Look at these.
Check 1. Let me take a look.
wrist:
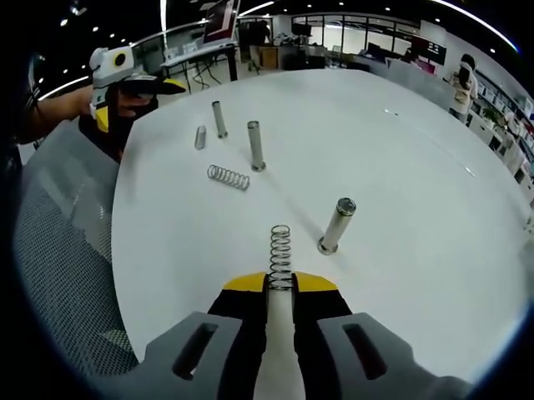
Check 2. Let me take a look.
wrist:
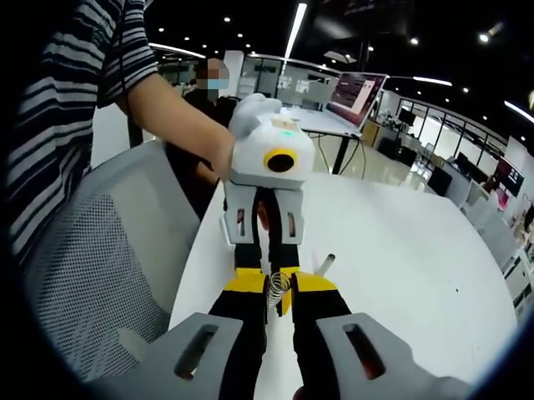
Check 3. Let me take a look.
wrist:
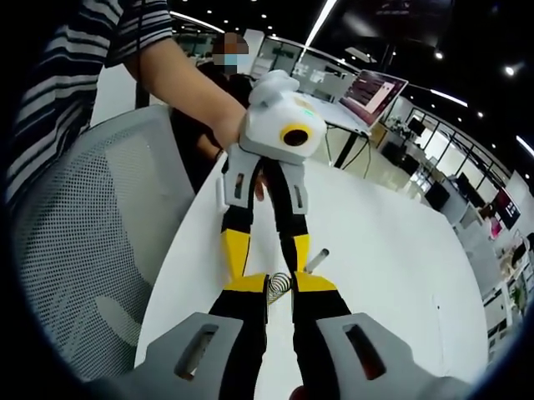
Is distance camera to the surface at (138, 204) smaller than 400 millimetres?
Yes
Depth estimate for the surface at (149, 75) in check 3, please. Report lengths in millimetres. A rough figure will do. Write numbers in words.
One hundred sixty-three millimetres
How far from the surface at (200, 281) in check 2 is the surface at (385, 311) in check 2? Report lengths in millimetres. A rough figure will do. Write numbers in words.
Two hundred ninety-three millimetres
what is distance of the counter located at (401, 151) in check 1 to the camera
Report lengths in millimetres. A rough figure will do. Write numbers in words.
Two hundred twenty-one millimetres
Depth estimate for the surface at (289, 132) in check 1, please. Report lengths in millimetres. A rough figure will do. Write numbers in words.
Two hundred fifty-two millimetres
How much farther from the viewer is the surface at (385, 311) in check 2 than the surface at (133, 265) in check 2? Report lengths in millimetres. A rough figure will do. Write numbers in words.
Thirty-eight millimetres
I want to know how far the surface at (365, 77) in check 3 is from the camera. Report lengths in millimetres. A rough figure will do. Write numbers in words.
Five hundred seventy-four millimetres
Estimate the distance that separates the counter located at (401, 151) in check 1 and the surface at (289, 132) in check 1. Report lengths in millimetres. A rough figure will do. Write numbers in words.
One hundred eighty-four millimetres
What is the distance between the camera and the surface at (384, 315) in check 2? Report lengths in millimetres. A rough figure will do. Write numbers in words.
One hundred ninety-four millimetres
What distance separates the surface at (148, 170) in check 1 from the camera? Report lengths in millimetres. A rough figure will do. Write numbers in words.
Two hundred twenty millimetres
